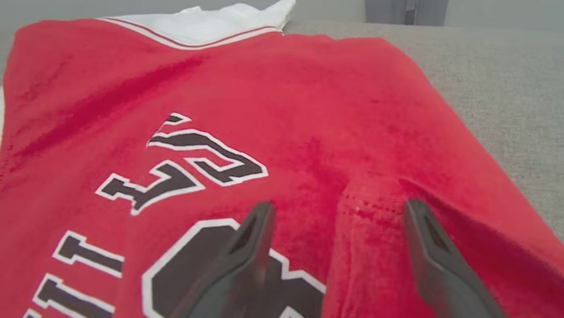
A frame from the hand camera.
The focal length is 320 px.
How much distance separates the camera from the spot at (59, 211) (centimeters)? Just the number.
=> 16.1
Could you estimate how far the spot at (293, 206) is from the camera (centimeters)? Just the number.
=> 13.0
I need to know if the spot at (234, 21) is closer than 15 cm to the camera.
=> nope
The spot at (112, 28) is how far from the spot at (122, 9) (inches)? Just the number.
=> 17.7
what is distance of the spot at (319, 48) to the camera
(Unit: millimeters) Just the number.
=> 182
